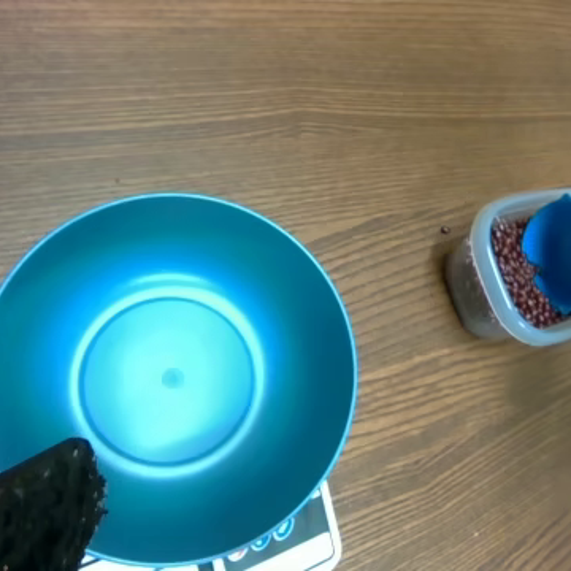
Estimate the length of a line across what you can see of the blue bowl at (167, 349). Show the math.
True size ≈ 16.6 cm
Edge pixels: (28, 253), (308, 497)
Size in pixels = √((308 − 28)² + (497 − 253)²) = 371 px
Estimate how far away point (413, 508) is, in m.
0.38
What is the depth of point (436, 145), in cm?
48.8
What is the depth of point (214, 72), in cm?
40.1
